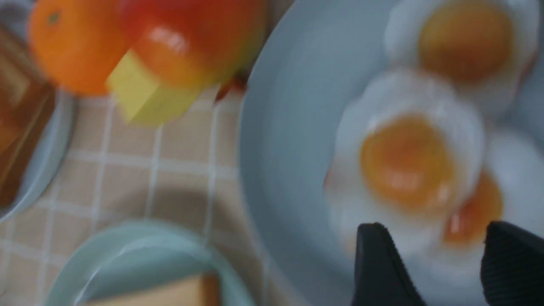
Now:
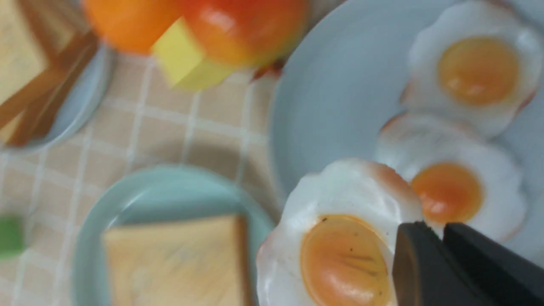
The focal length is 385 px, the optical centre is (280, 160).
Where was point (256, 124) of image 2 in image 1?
[222, 155]
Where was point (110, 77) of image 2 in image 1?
[72, 129]
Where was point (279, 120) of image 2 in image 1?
[242, 146]
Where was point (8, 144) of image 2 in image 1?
out of view
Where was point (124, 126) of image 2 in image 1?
[91, 179]
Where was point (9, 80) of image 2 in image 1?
out of view
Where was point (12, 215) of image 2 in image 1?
out of view
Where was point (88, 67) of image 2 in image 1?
[47, 123]
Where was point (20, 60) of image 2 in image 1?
out of view
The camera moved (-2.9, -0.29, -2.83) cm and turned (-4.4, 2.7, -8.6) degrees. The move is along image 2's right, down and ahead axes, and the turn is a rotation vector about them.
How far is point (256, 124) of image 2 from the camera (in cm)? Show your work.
Match in image 1: (222, 155)
Lens distortion: small
With the camera's turn undone = (222, 155) rotated by (4.4, -2.7, 8.6) degrees = (207, 115)
Disparity in x = 207 - 256 = -49 px
Pixels from centre = 207 - 280 = -73 px
Depth = (focal length × move right - pixels from centre × move ahead) / disparity = (385 × (-2.9) - (-73) × (-2.83)) / (-49) = (-1116.5 - 206.59) / (-49) = -1323.09 / (-49) = 27.0 cm
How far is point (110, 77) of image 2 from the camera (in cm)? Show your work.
Match in image 1: (72, 129)
Lens distortion: small
With the camera's turn undone = (72, 129) rotated by (4.4, -2.7, 8.6) degrees = (55, 64)
Disparity in x = 55 - 110 = -55 px
Pixels from centre = 55 - 280 = -225 px
Depth = (focal length × move right - pixels from centre × move ahead) / disparity = (385 × (-2.9) - (-225) × (-2.83)) / (-55) = (-1116.5 - 636.75) / (-55) = -1753.25 / (-55) = 31.9 cm
